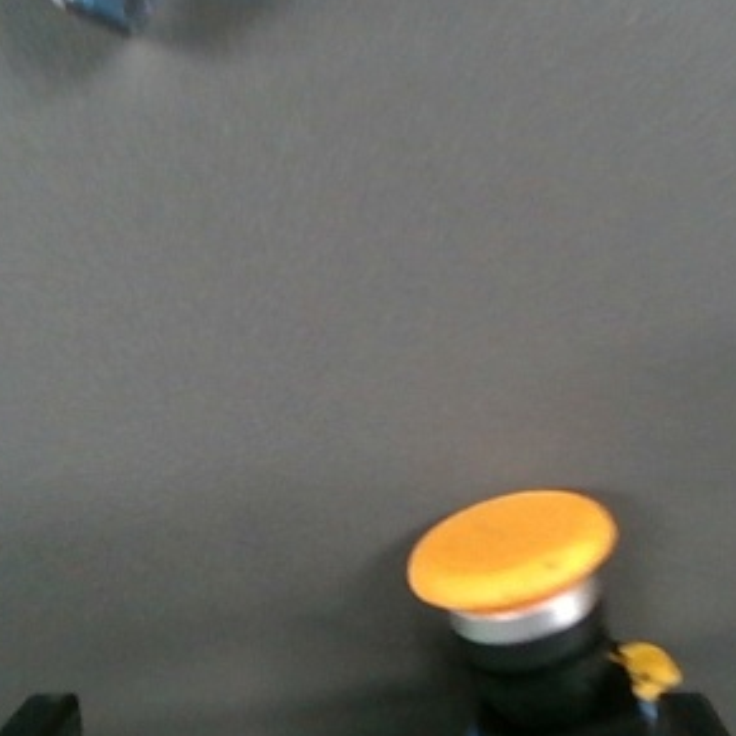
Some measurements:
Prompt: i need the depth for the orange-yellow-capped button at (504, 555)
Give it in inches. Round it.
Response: 7 in.

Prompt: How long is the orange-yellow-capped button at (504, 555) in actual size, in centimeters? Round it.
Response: 4 cm.

